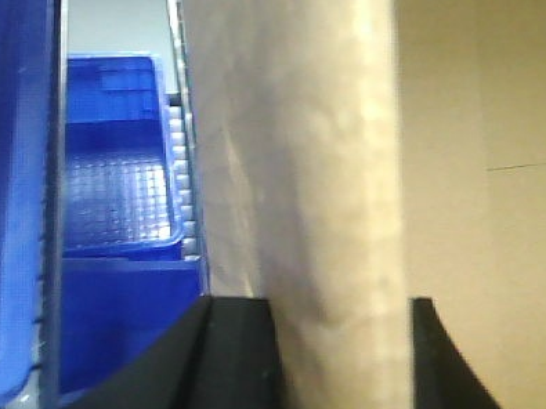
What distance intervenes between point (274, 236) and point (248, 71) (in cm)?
2.8

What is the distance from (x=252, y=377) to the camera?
0.305ft

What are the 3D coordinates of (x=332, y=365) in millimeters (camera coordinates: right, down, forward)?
(7, 19, 83)

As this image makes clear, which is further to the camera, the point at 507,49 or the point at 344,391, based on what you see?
the point at 507,49

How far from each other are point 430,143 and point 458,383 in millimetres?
250

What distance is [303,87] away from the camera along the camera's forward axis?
0.267ft

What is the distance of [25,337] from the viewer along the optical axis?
344 millimetres

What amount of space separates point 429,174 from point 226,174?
193 mm

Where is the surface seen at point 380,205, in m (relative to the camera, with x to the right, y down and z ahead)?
(0.012, 0.000, 0.073)

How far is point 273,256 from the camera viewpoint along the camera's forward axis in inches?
4.23

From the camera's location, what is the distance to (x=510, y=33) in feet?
1.116

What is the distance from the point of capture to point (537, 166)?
0.343 m

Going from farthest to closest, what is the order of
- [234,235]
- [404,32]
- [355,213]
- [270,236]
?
[404,32], [234,235], [270,236], [355,213]

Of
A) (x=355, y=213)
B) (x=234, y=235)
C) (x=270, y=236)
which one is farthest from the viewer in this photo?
(x=234, y=235)

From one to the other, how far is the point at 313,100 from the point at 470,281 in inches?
10.73

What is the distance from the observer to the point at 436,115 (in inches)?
12.97

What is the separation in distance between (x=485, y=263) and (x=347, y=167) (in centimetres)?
27.8

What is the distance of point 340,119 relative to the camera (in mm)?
74

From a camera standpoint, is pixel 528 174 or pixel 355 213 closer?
pixel 355 213

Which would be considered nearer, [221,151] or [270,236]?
[270,236]

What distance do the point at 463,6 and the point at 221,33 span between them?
23.1 cm

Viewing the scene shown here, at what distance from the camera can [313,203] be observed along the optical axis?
81 mm

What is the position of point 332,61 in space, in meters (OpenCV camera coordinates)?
(0.007, -0.016, 0.075)
